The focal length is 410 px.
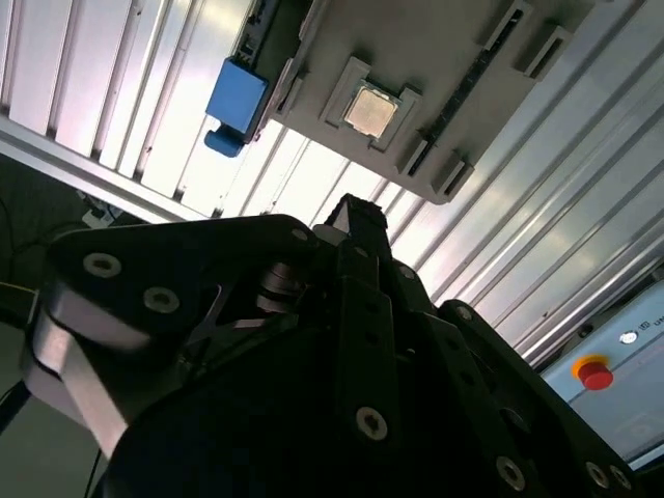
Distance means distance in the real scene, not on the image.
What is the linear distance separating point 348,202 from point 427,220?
0.243 meters

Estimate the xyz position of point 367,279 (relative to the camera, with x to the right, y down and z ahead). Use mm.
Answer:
(10, 9, 114)

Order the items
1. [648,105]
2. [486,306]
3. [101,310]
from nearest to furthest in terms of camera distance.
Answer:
[101,310] → [648,105] → [486,306]

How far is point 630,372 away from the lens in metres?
0.434

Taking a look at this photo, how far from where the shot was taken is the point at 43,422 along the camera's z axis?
1337mm

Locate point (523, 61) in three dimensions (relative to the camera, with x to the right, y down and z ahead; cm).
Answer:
(14.3, -13.6, 30.1)

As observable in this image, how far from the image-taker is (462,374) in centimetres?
8.9

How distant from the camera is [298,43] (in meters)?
0.178

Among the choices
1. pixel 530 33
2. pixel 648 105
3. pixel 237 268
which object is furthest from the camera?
pixel 648 105

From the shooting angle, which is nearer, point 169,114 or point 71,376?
point 71,376

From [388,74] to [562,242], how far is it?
0.237 meters

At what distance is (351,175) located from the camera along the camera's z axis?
0.373m

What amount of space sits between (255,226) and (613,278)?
0.440 meters

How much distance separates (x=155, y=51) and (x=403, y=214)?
9.95 inches

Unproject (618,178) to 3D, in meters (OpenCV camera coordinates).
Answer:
(0.257, -0.060, 0.363)

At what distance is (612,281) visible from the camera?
42.0 cm

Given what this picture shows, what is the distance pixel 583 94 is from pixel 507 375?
312 millimetres

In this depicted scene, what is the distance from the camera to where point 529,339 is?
1.526 ft

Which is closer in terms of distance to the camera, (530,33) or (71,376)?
(71,376)

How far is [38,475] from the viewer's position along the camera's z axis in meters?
1.227

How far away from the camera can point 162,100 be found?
346mm

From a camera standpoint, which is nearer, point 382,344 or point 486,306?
point 382,344

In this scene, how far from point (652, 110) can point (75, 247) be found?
0.417 metres
